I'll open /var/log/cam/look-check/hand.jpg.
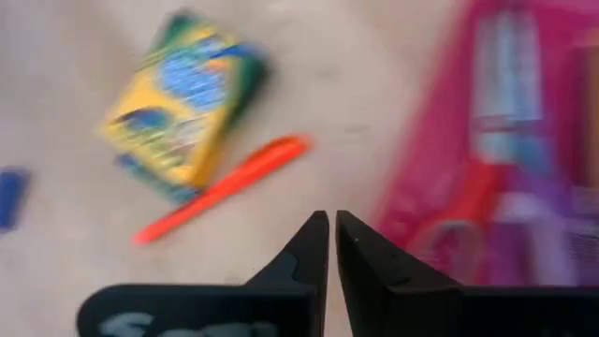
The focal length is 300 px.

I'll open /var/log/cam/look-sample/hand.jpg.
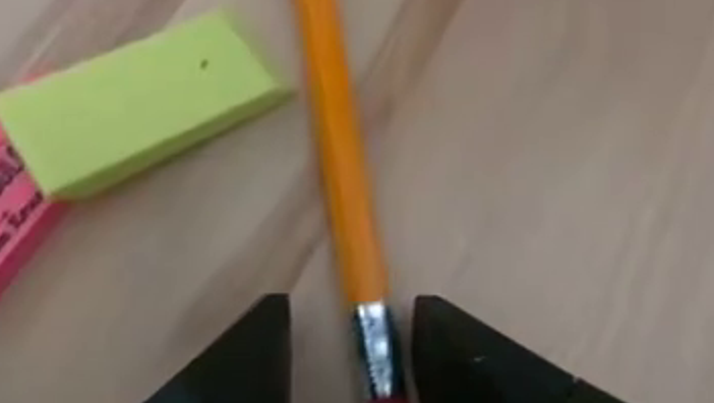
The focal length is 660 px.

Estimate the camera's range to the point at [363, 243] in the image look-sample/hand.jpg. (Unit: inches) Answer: 4.4
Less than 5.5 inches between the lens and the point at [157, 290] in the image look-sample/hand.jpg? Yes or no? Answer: Yes.
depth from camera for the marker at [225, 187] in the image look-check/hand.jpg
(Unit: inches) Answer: 8.3
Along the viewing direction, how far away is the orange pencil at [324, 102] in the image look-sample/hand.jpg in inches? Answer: 4.6
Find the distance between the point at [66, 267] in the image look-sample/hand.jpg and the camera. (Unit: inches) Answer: 4.2
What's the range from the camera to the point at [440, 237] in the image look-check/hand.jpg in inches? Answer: 7.0
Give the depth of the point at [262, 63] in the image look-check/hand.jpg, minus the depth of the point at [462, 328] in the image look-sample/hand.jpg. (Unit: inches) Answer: 4.0
